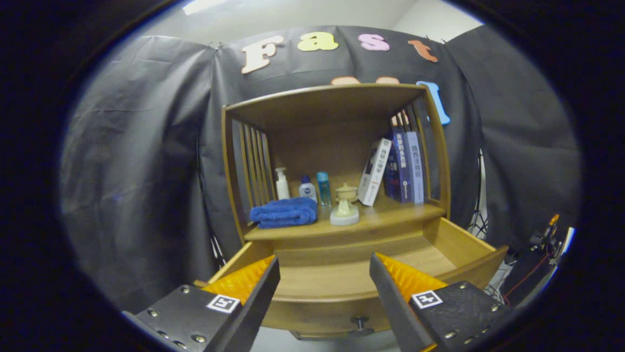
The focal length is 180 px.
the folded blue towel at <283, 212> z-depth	44.1 cm
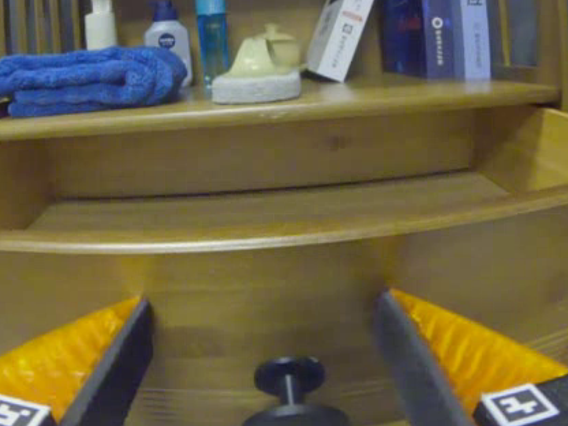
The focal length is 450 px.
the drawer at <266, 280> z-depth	14.2 cm
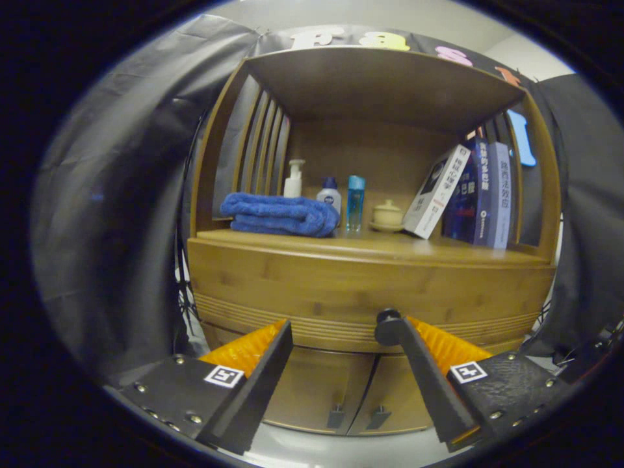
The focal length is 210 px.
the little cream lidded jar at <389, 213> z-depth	45.1 cm
